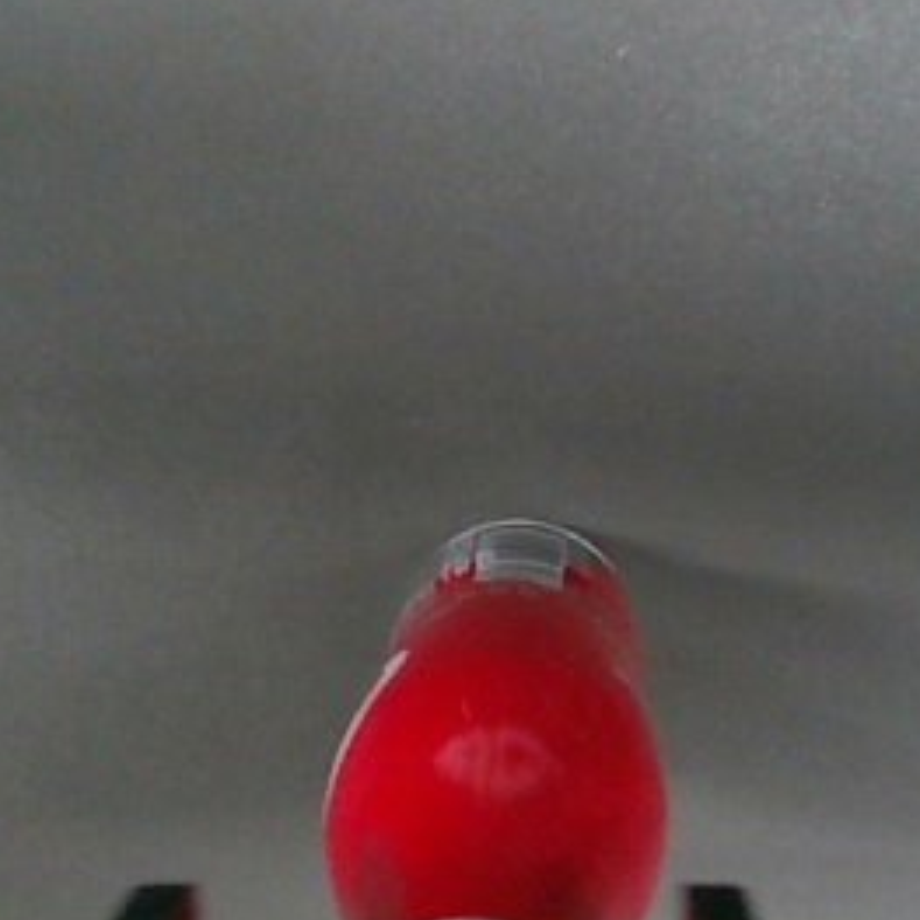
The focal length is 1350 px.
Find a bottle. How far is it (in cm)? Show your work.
Location: (491, 820)
Edge pixels: (334, 897), (652, 897)
Size in the image = 652 - 334 = 318 px
True size ≈ 4.1 cm
Depth = focal length · true size / size in the image = 1350 · 4.1 / 318 = 17.4 cm
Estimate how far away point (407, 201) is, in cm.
29.0
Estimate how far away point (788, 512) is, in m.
0.299
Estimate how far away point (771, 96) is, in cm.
28.4
